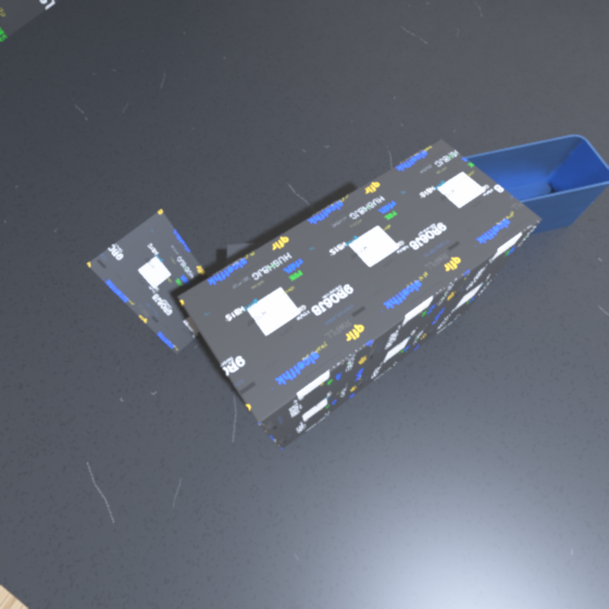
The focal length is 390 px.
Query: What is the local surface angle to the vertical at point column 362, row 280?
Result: ~90 deg
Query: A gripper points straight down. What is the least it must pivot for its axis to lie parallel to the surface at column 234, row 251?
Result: ~90 deg
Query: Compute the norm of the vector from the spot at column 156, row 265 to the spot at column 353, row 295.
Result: ~7.3 inches
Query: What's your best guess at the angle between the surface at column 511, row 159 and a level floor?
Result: ~90 deg
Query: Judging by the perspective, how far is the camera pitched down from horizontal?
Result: ~64 deg
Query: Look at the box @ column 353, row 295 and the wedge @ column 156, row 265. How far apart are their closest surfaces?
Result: ~1.8 inches
